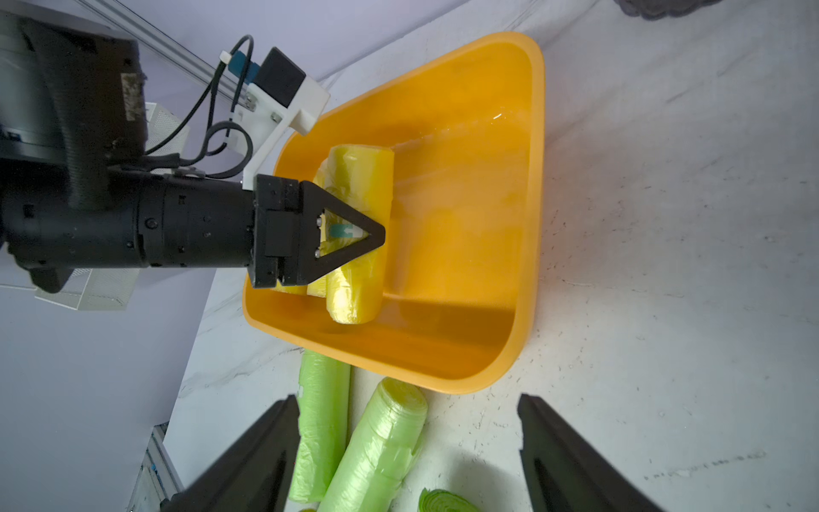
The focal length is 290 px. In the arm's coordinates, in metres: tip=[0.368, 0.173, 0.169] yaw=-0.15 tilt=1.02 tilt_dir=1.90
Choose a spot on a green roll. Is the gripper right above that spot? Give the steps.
Green roll: pixel (385, 441)
Where the gripper would land: (534, 396)
Error right in the picture ≈ -0.103 m
Error up in the picture ≈ -0.031 m
Picture right, in the arm's axes = (cos(yaw), sin(yaw)) = (cos(-0.15), sin(-0.15)) = (0.989, -0.149)
Picture up, in the arm's axes = (-sin(yaw), cos(yaw)) = (0.149, 0.989)
Move = error right × picture right + error up × picture up = -0.103 × (0.989, -0.149) + (-0.031) × (0.149, 0.989) = (-0.106, -0.015) m
Goal = tip + move = (0.368, 0.173) + (-0.106, -0.015) = (0.262, 0.158) m
Length of the move = √((-0.106)² + (-0.015)²) = 0.107 m
Lined up (within 0.02 m)? 0.107 ≥ 0.02, so no
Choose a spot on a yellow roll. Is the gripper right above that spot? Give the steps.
Yellow roll: pixel (359, 166)
Where the gripper would land: (534, 396)
Error right in the picture ≈ -0.097 m
Error up in the picture ≈ 0.174 m
Picture right, in the arm's axes = (cos(yaw), sin(yaw)) = (cos(-0.15), sin(-0.15)) = (0.989, -0.149)
Picture up, in the arm's axes = (-sin(yaw), cos(yaw)) = (0.149, 0.989)
Move = error right × picture right + error up × picture up = -0.097 × (0.989, -0.149) + 0.174 × (0.149, 0.989) = (-0.070, 0.187) m
Goal = tip + move = (0.368, 0.173) + (-0.070, 0.187) = (0.298, 0.360) m
Length of the move = √((-0.070)² + 0.187²) = 0.200 m
Lined up (within 0.02 m)? 0.200 ≥ 0.02, so no
